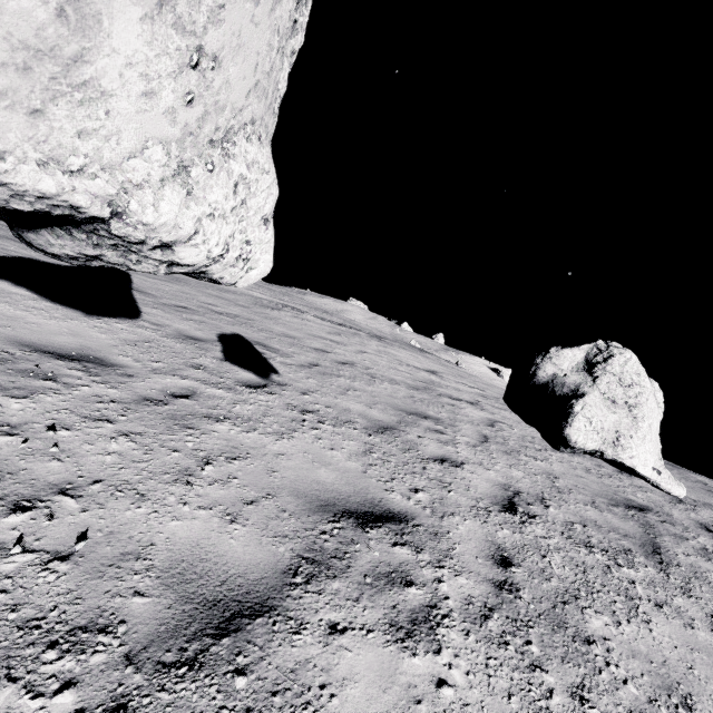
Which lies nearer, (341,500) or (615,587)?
(341,500)

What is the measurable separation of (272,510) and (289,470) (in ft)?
2.31

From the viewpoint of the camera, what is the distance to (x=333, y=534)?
306 centimetres

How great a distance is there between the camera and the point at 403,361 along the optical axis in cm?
1372

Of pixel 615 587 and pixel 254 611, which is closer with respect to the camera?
pixel 254 611

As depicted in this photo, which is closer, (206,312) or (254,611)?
(254,611)

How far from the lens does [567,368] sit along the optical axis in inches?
79.0

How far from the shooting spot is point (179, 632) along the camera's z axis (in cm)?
191

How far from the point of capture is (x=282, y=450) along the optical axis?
4117 mm

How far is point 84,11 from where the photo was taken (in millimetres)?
701

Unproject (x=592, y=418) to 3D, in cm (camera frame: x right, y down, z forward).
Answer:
(118, 31, 179)

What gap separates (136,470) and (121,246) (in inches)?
94.5

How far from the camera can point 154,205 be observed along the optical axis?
43.2 inches

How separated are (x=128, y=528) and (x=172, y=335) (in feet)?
16.4

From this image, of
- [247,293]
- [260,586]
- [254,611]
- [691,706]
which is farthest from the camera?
[247,293]

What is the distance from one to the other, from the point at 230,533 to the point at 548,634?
2.63 metres

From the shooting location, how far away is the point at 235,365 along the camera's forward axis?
640 cm

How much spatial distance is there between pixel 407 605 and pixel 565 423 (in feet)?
5.97

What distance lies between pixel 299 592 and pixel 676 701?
2.93 m

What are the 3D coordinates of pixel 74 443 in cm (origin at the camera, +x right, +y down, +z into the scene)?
(-239, 74, 301)

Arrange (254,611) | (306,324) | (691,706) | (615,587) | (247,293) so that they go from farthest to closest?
(247,293) → (306,324) → (615,587) → (691,706) → (254,611)

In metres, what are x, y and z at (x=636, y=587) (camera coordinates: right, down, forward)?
(3.11, 2.57, 3.96)

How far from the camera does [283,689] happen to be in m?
1.82
